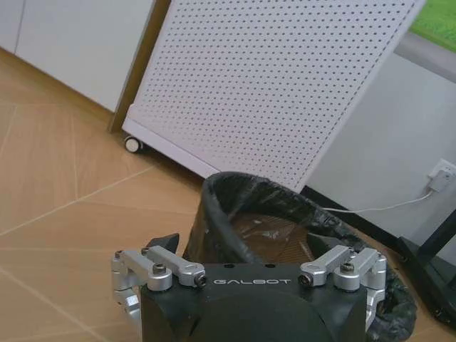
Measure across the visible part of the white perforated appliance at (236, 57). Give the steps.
Physical size ≈ 54.1 cm
Opposite edges: (162, 28), (354, 104)
Size in pixels = sqrt((354 - 162)^2 + (104 - 28)^2) = 206 px
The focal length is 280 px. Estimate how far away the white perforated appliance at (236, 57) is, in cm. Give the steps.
Distance from the camera = focal length * physical size / size in pixels = 280 * 54.1 / 206 = 73.5 cm
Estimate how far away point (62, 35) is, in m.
0.85
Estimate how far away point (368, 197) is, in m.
1.24
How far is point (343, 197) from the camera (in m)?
1.26
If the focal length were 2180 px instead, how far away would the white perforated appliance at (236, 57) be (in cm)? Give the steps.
Distance from the camera = focal length * physical size / size in pixels = 2180 * 54.1 / 206 = 572.5 cm
